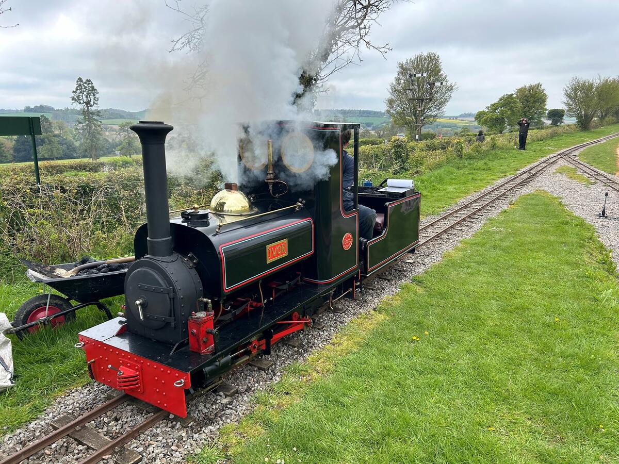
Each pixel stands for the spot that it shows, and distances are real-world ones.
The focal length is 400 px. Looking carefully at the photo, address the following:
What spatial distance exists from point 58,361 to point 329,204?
339cm

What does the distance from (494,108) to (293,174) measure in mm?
44064

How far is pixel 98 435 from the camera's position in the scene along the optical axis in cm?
325

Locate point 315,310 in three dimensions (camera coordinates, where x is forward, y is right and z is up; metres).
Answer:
(5.51, 0.09, -1.08)

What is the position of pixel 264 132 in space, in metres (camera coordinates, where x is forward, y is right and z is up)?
(4.66, -0.52, 1.16)

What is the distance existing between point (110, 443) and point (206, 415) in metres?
0.77

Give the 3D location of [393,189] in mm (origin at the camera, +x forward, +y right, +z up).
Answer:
(7211, 1514, 755)

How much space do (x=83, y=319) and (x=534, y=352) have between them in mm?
5310

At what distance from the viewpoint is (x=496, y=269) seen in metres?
7.10

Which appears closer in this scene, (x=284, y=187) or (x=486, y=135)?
(x=284, y=187)

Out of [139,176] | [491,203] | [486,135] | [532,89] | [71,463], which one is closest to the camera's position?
[71,463]

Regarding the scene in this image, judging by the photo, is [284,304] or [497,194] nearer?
[284,304]

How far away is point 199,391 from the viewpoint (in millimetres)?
3650

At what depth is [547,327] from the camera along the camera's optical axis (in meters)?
5.02

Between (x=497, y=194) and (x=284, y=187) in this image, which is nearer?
(x=284, y=187)

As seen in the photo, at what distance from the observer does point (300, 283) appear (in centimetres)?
510

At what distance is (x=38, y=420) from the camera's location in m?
3.47

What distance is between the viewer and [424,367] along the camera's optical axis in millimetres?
4184

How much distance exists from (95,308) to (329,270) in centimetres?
314

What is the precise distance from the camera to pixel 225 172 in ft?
17.4

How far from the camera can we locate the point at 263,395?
3.80m

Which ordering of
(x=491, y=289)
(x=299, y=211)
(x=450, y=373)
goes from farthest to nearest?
(x=491, y=289) > (x=299, y=211) > (x=450, y=373)

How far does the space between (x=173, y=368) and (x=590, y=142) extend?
40991mm
